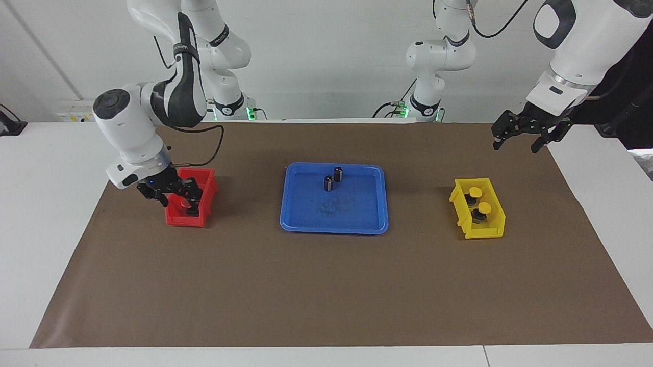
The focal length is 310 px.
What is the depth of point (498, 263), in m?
0.917
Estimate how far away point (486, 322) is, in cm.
82.1
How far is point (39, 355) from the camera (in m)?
0.764
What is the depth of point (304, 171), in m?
1.096
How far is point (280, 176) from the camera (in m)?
1.085
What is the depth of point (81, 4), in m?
1.424
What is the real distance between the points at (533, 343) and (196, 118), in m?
0.987
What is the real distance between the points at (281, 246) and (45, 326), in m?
0.621
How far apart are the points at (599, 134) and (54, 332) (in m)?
1.928
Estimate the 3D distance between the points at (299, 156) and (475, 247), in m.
0.652
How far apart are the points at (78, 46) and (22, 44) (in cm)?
26.7
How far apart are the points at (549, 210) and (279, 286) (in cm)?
89.8
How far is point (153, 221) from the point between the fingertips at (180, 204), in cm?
18.7
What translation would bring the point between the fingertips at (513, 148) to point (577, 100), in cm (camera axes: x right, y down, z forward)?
0.5, -6.7, -18.2
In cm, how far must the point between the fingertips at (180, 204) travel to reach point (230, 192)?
20.5
